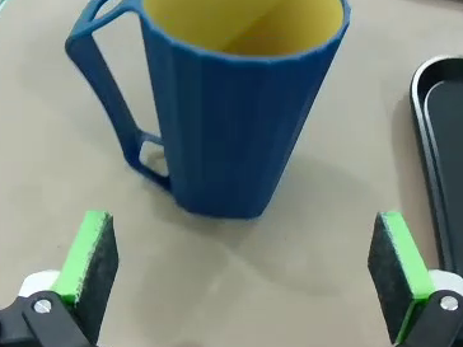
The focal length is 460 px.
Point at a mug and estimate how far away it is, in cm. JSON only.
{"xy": [243, 23], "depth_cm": 21.4}
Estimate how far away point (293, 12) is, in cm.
20.1
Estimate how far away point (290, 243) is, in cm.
23.0
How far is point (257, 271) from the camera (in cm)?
21.7
